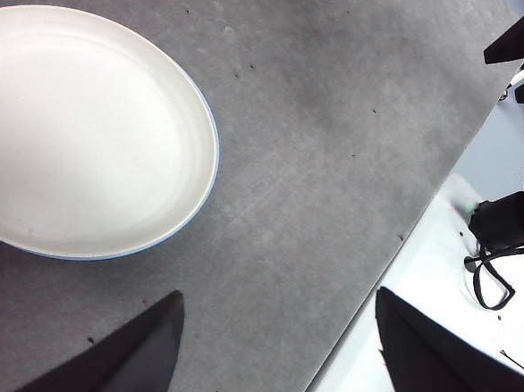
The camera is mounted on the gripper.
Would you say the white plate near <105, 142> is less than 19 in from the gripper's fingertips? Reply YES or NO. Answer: YES
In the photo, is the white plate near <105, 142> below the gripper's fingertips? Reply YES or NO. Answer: NO
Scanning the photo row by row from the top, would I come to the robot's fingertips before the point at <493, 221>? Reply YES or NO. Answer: NO
